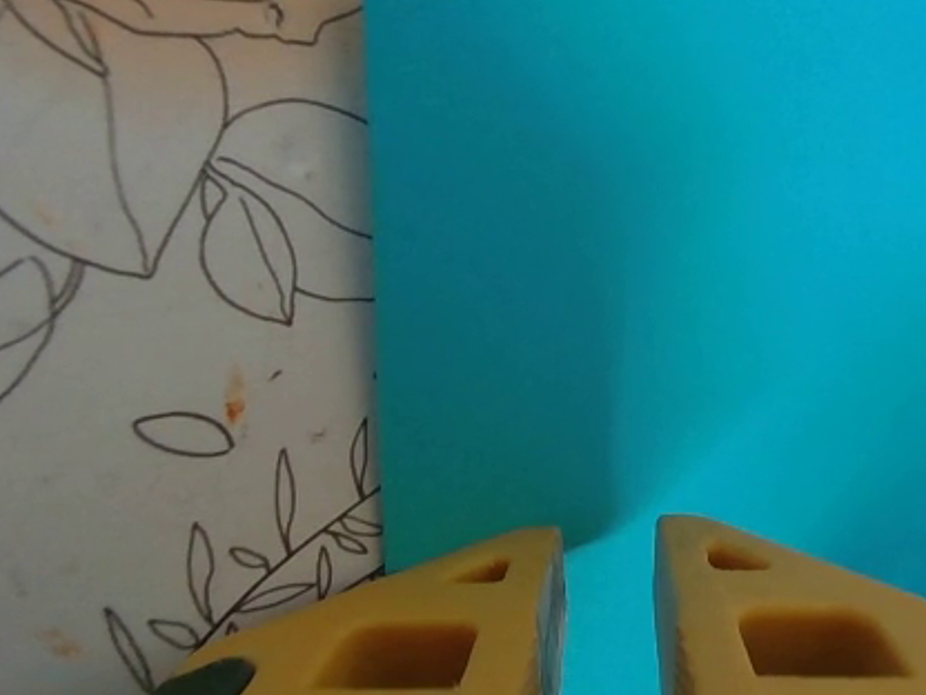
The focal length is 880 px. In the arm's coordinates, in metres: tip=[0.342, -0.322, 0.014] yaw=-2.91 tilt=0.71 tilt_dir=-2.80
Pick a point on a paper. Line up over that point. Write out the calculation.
Paper: at (671, 226)
Spot straight below the gripper: (587, 546)
Gap right in the picture ≈ 0.010 m
Gap up in the picture ≈ 0.035 m
Picture right, in the arm's axes = (cos(yaw), sin(yaw)) = (cos(-2.91), sin(-2.91)) = (-0.973, -0.230)
Picture up, in the arm's axes = (-sin(yaw), cos(yaw)) = (0.230, -0.973)
Move = gap right × picture right + gap up × picture up = 0.010 × (-0.973, -0.230) + 0.035 × (0.230, -0.973) = (-0.002, -0.036) m
Goal = tip + move = (0.342, -0.322) + (-0.002, -0.036) = (0.340, -0.358) m
Length of the move = √((-0.002)² + (-0.036)²) = 0.036 m
Lined up before the move (within 0.02 m)? 0.036 ≥ 0.02, so no
